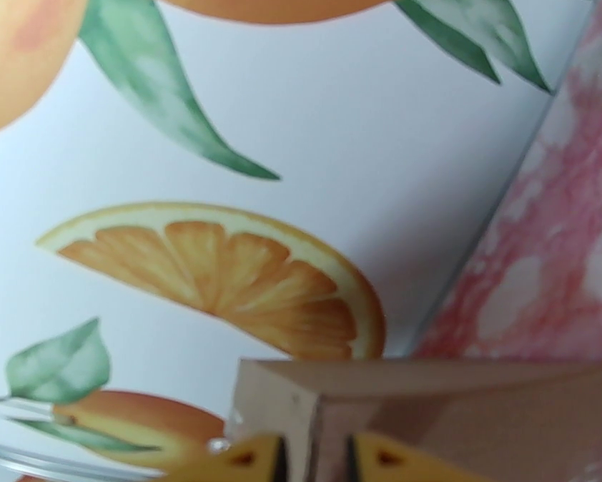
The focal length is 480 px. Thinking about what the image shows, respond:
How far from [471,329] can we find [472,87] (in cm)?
18.4

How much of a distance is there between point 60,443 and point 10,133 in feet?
1.850

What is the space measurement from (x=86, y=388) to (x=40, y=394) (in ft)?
0.277

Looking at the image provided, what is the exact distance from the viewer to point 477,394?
0.553ft

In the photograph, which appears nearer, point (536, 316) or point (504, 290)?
point (536, 316)

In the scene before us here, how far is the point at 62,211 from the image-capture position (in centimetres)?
34.2

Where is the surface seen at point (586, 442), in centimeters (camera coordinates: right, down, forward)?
(13.6, 9.9, 18.1)

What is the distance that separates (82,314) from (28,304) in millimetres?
60

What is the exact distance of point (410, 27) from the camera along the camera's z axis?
0.879ft

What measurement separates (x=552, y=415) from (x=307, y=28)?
0.247 metres

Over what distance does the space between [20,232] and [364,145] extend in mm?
292

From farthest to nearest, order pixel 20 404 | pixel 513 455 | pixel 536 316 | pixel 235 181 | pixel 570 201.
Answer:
pixel 20 404 > pixel 235 181 > pixel 536 316 > pixel 570 201 > pixel 513 455

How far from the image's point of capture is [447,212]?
37.1 centimetres

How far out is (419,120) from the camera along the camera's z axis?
314mm

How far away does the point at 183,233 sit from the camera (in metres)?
0.367

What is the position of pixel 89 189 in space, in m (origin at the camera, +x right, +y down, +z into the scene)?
(-0.160, -0.037, 0.332)

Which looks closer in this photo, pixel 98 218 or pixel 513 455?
pixel 513 455

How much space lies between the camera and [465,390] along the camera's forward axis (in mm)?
169

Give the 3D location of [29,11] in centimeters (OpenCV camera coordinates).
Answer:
(-17.4, -14.2, 23.4)

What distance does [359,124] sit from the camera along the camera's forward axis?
1.027 ft

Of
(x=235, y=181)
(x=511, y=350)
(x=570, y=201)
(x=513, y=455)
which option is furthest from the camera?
(x=235, y=181)

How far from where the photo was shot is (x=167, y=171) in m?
0.328

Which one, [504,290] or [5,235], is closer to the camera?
[504,290]
